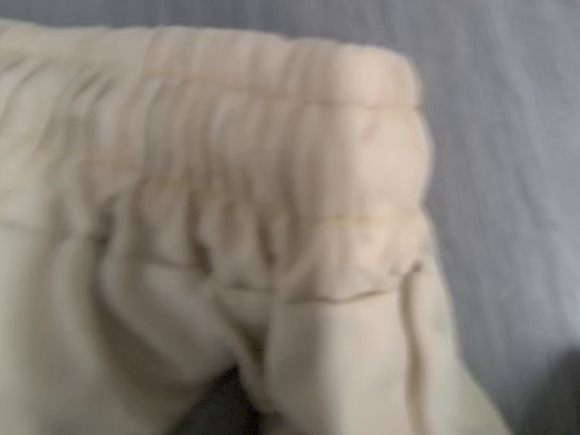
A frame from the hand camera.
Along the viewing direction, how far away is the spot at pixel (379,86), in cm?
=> 8.6 centimetres, roughly.
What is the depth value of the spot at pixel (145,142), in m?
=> The camera is 0.103 metres from the spot at pixel (145,142).
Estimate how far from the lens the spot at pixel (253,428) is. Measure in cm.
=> Somewhere near 10.1 centimetres.
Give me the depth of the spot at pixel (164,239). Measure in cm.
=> It's roughly 9.8 centimetres from the lens.
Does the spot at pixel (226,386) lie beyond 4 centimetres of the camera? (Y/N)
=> Y
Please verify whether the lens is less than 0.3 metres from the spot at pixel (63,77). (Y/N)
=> Y
